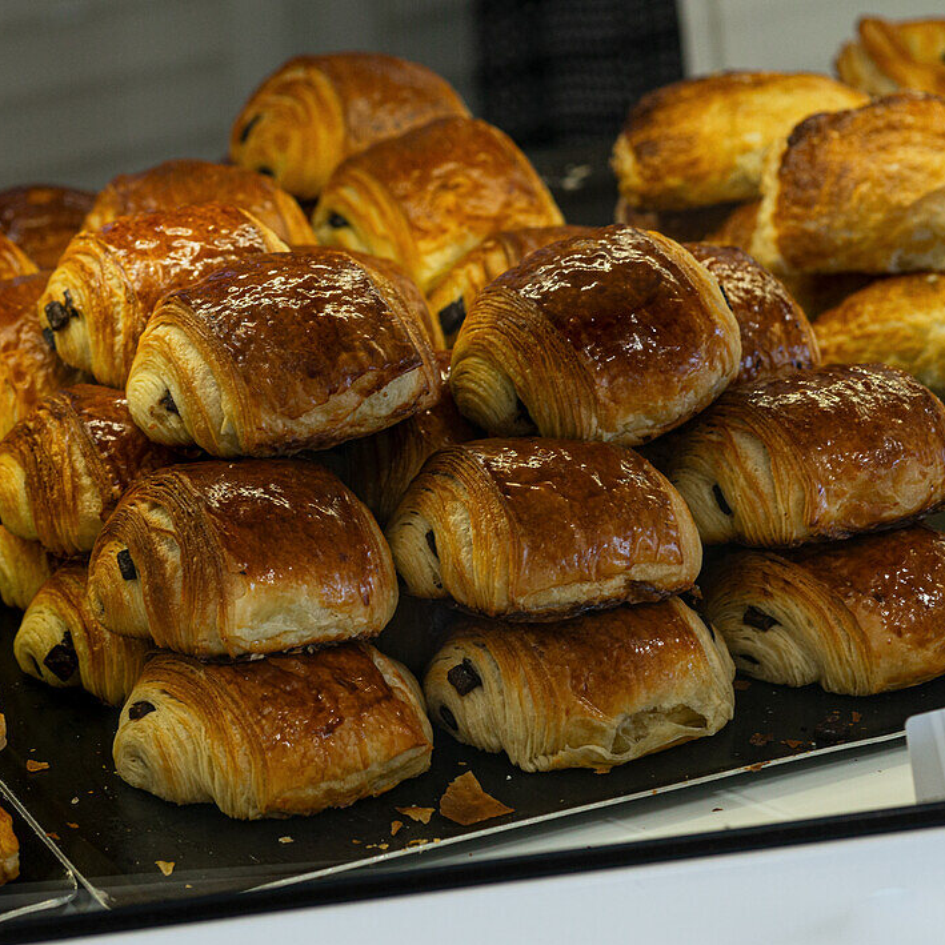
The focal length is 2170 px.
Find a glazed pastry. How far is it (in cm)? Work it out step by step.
Location: (275, 732)
Edge pixels: (113, 744), (427, 724)
Size in the image = √((427 − 113)² + (744 − 724)²) = 315 px
Real size ≈ 11.3 cm
Distance = focal length × real size / size in the image = 2170 × 11.3 / 315 = 77.8 cm
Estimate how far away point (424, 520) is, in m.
0.813
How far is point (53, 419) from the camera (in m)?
0.881
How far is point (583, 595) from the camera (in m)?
0.790
